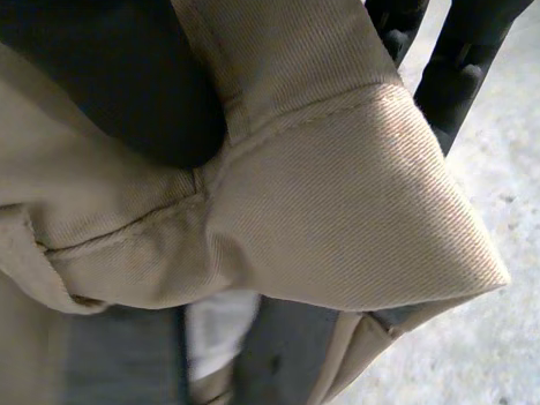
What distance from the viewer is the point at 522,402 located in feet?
1.93

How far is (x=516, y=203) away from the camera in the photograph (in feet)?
2.41

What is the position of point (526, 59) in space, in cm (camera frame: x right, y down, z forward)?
(52.6, -29.3, 92.1)

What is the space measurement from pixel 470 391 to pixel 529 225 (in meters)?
0.29

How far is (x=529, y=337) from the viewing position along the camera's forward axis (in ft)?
2.08

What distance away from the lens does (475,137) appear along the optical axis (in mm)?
773

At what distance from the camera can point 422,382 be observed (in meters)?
0.56

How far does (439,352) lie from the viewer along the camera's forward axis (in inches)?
23.06

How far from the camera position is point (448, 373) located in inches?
22.70

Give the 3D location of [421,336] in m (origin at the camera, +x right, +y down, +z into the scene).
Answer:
(0.195, 0.172, 0.589)

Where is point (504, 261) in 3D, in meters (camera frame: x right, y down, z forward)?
(0.350, 0.088, 0.681)

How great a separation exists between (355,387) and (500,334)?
0.23 meters

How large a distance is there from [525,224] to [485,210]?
0.235 ft

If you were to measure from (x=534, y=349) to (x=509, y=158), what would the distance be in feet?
1.04

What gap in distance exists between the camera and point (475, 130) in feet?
2.56

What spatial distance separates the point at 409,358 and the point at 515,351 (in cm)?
16.5

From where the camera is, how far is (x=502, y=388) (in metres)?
0.59
